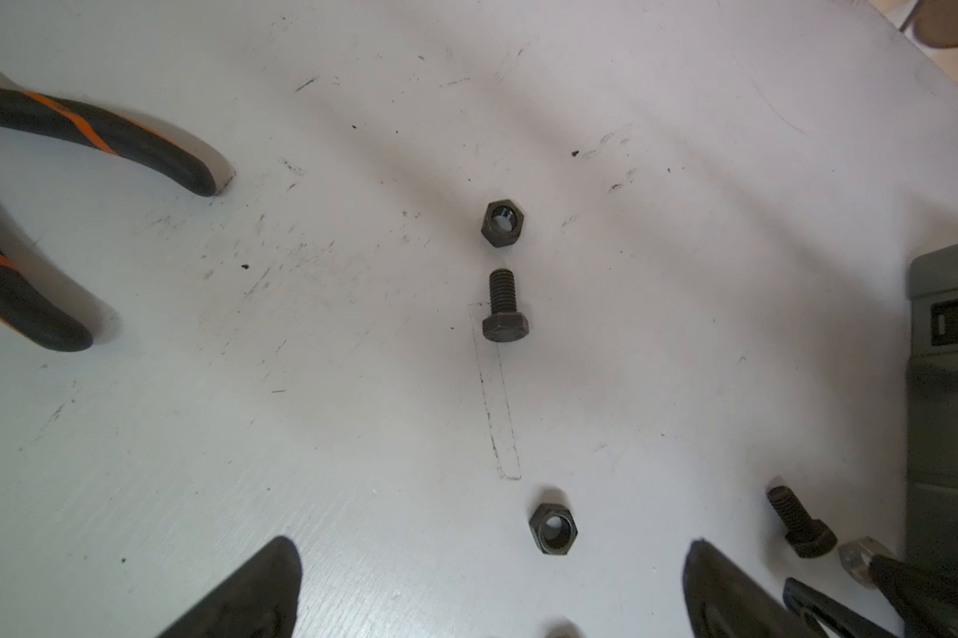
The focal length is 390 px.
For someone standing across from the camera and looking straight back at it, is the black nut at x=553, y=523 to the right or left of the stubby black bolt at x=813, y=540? Right
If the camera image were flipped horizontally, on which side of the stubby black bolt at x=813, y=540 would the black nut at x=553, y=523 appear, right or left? Right
